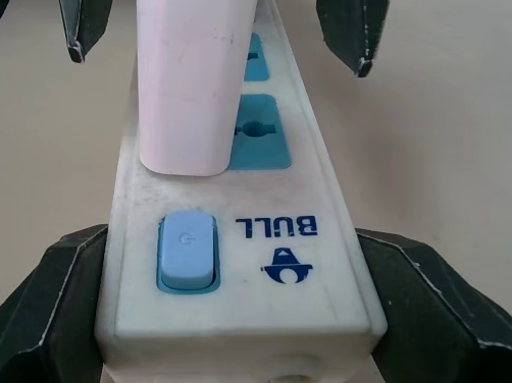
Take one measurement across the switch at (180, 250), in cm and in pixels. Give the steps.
Actual span ~ 1.1 cm
Edge pixels: (159, 250), (214, 250)
Span in the image = 214 - 159 = 55 px
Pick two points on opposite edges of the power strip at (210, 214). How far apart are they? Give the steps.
Actual span ~ 5.8 cm
Edge pixels: (107, 250), (333, 172)
Span in the image = sqrt((333 - 107)**2 + (250 - 172)**2) = 239 px
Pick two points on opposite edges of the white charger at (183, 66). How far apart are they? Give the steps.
Actual span ~ 2.2 cm
Edge pixels: (138, 66), (244, 66)
Span in the image = 244 - 138 = 106 px
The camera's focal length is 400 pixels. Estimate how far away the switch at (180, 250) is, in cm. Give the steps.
Distance = focal length * actual span / span in the image = 400 * 1.1 / 55 = 8.0 cm
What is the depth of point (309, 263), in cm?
8.3
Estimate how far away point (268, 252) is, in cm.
8.5
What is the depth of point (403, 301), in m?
0.073
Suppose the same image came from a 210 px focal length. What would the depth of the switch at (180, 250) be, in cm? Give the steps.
Distance = focal length * actual span / span in the image = 210 * 1.1 / 55 = 4.2 cm
